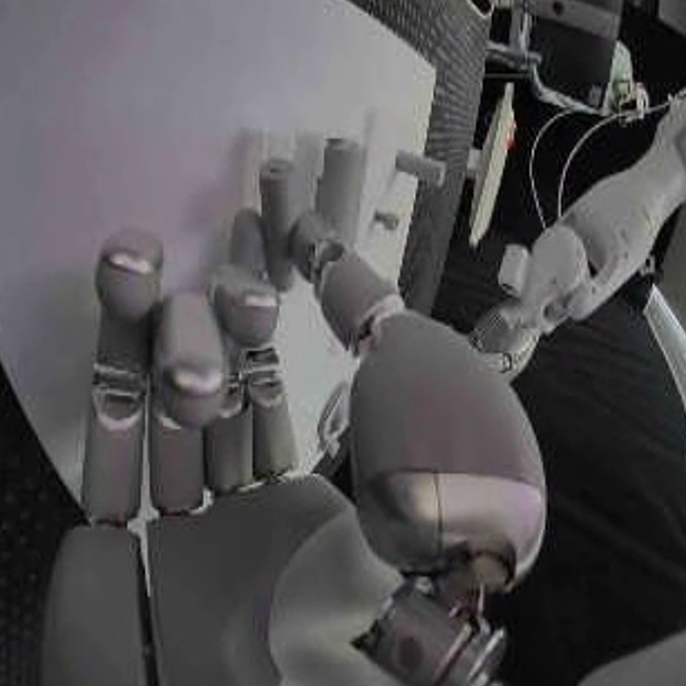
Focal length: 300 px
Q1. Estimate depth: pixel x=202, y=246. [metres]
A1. 0.121 metres

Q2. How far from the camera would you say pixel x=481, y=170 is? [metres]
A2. 1.264 metres

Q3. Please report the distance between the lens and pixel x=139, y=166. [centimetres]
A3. 8.2 centimetres

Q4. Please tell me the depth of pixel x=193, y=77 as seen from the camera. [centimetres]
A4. 8.5 centimetres

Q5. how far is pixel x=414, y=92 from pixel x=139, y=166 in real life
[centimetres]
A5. 27.4 centimetres

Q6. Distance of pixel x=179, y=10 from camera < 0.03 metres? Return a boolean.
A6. false

